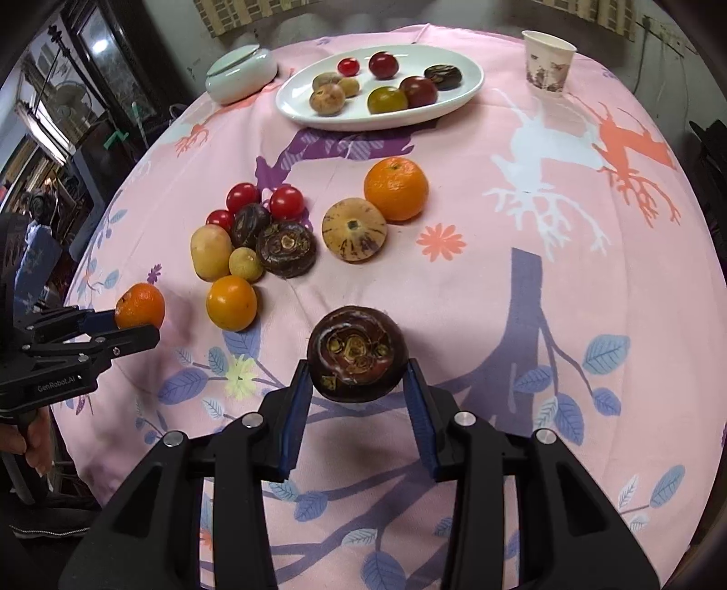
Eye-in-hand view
**Question:** How far is the spot at pixel (280,116) beyond the spot at pixel (235,267) as seen from the camera?
**Answer:** about 10.9cm

**Question:** From the camera, how far is the spot at pixel (340,482)?
**Answer:** about 13.7cm

**Question:** Tell me the distance from the camera to the spot at pixel (138,253).
**Answer:** about 26.7cm

**Question:** How far does the spot at pixel (523,376) lie from the point of view of this shot?
**Answer:** about 14.1cm

**Question:** Checking: how far is the spot at pixel (365,395) from my camera right now?
**Answer:** about 10.7cm

**Question:** If I'm looking through this camera, how far away is the spot at pixel (366,341)?
**Answer:** about 11.2cm

**Question:** distance between the spot at pixel (340,482) and the spot at pixel (366,341)?
**Answer:** about 9.5cm

